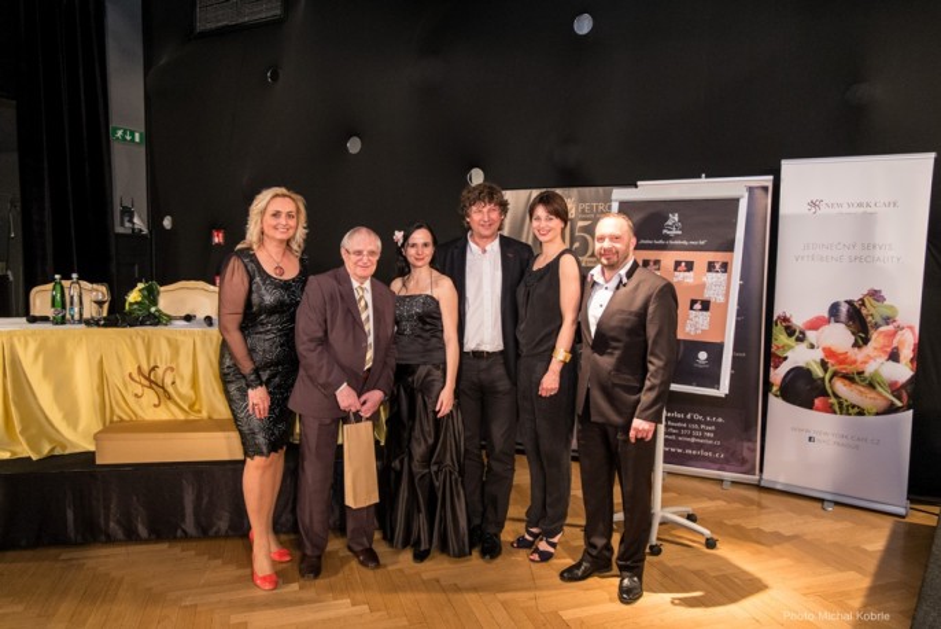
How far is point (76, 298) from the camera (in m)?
3.412
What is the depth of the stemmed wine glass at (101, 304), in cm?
349.8
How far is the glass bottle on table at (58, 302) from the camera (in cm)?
358.5
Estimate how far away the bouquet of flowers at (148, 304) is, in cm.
339.3
